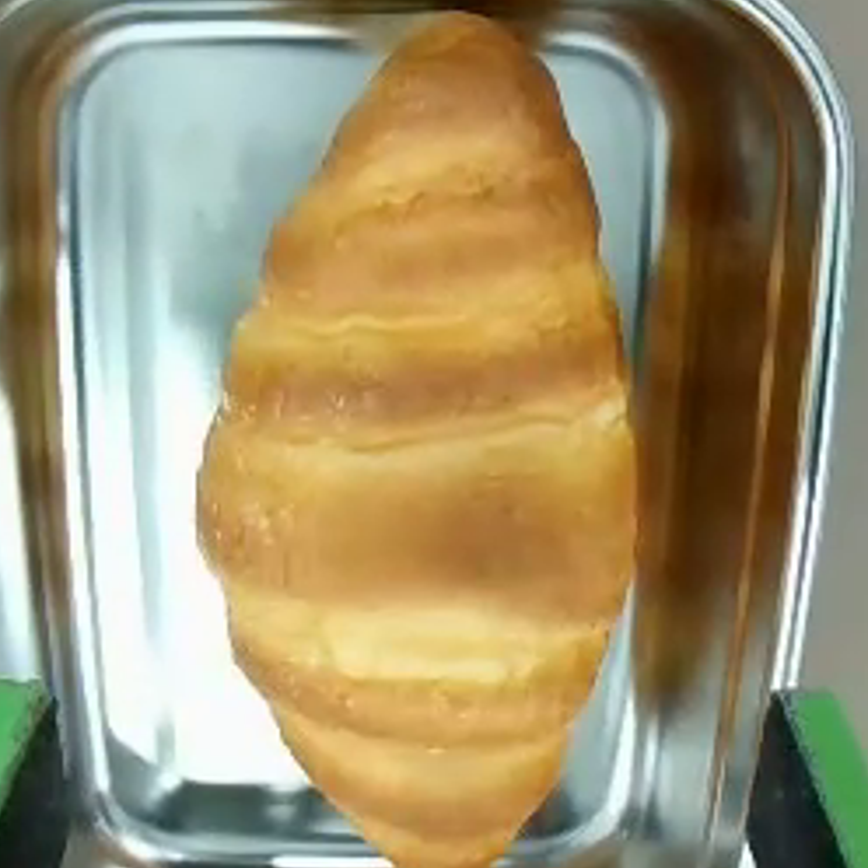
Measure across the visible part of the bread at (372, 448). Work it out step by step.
True size ≈ 6.2 cm
Edges: (208, 448), (631, 448)
Size in pixels = 631 - 208 = 423 px
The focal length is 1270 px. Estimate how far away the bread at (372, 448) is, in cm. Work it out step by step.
Depth = focal length · true size / size in pixels = 1270 · 6.2 / 423 = 18.6 cm
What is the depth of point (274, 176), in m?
0.206
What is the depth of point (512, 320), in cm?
17.2
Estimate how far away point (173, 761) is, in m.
0.235
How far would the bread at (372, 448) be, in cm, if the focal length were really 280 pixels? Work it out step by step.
Depth = focal length · true size / size in pixels = 280 · 6.2 / 423 = 4.1 cm
